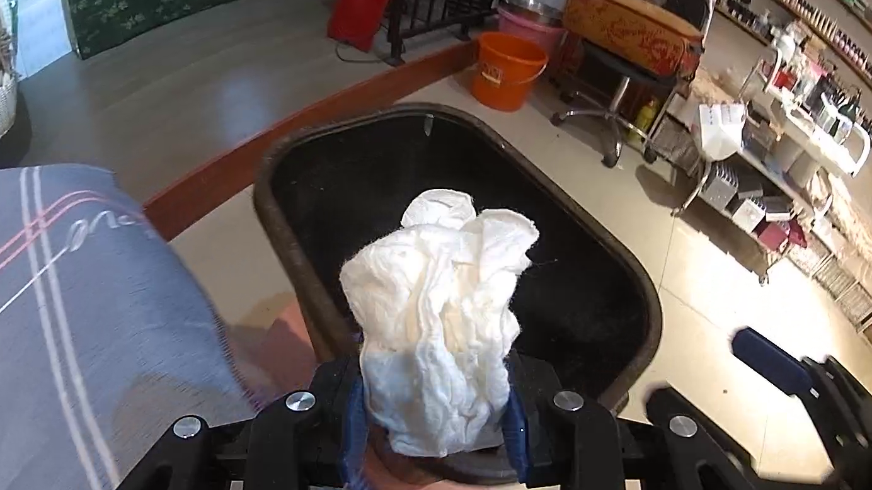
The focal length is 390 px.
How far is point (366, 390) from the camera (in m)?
0.09
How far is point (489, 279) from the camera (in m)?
0.10
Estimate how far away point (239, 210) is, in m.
0.94
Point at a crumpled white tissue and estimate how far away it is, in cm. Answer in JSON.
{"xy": [440, 312], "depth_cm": 9.0}
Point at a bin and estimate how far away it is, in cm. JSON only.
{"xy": [635, 274], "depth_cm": 24.2}
